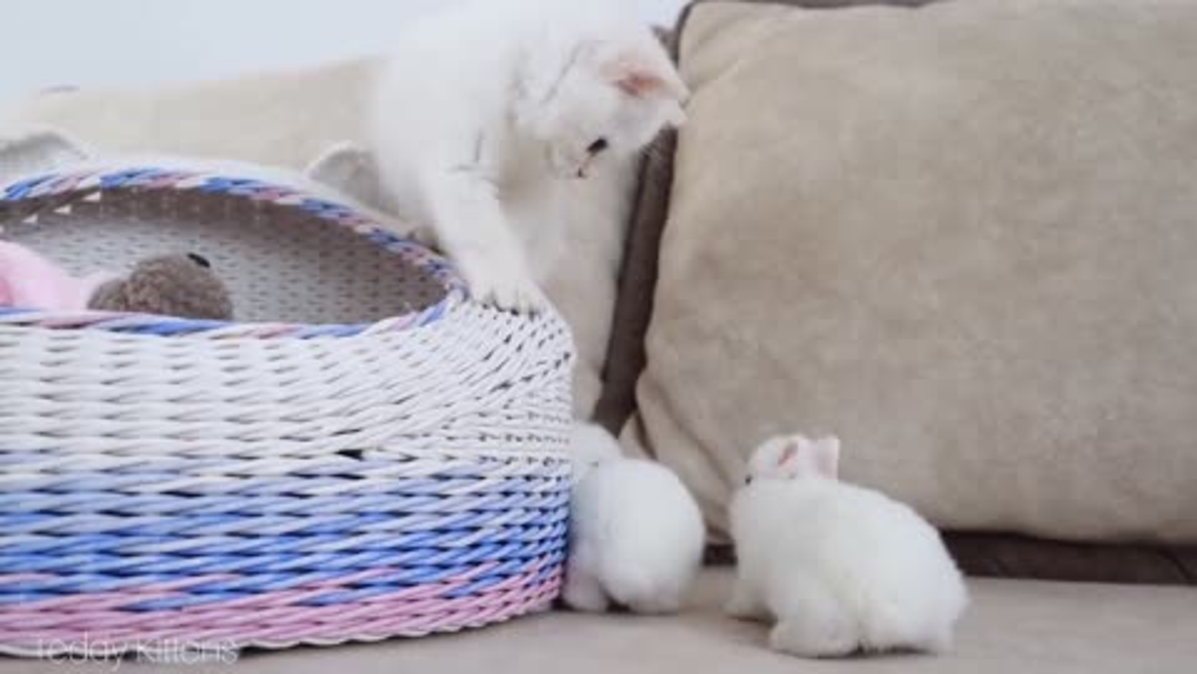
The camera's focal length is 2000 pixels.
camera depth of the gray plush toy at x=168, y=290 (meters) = 1.100
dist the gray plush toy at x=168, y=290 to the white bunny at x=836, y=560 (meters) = 0.395
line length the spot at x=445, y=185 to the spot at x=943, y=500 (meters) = 0.367
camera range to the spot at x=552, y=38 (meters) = 1.185
